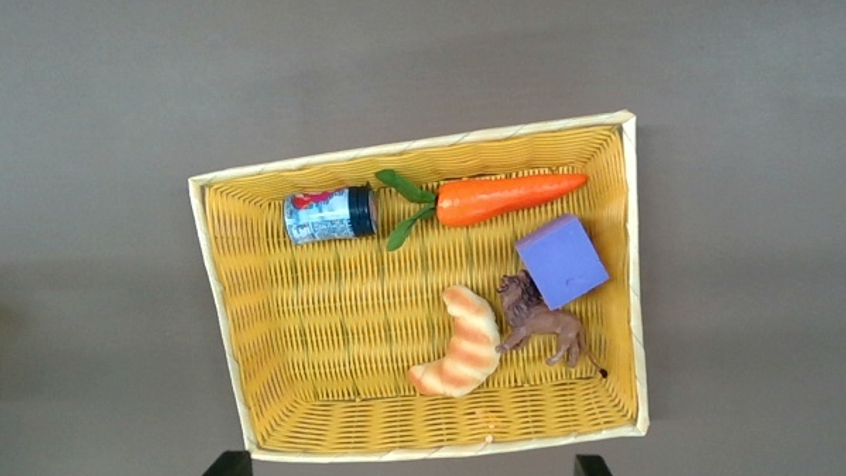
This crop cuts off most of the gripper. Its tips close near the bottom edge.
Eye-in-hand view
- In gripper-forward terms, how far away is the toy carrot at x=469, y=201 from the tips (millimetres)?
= 345
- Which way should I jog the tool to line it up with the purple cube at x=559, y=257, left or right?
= right
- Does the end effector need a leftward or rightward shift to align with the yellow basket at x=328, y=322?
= left
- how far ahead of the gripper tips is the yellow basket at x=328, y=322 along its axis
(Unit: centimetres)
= 40.0
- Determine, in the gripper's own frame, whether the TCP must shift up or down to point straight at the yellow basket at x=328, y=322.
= down
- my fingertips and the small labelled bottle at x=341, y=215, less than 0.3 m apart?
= No
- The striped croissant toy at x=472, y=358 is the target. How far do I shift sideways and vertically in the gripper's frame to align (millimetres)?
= right 30, then down 69
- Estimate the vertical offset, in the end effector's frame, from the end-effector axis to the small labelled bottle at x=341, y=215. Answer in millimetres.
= up 68
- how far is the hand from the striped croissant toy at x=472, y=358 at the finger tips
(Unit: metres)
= 0.364
